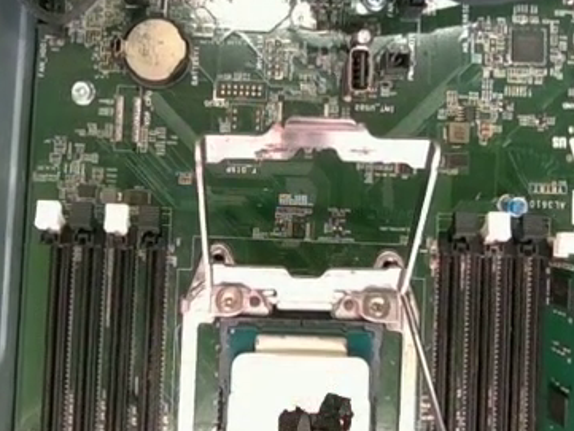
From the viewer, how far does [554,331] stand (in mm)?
196

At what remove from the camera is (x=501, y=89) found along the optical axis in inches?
8.23

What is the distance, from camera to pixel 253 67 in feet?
0.676

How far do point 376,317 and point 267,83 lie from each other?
0.083m

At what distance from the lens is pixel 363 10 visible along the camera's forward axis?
0.679 feet

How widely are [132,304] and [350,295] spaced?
7.0 centimetres

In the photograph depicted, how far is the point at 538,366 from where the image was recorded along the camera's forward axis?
0.671ft

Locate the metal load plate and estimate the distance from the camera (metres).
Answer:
[315,156], 0.203 metres

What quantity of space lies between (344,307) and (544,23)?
116mm

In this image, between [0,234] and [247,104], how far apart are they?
0.287ft

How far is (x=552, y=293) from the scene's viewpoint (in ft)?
0.648

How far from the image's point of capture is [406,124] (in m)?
0.208

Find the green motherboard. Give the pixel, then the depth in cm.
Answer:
(530, 104), 20.9 cm

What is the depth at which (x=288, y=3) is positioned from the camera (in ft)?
0.676

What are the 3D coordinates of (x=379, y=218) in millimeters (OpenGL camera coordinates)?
(30, -1, -208)

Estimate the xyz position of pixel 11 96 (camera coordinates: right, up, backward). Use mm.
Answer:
(-87, 37, -194)
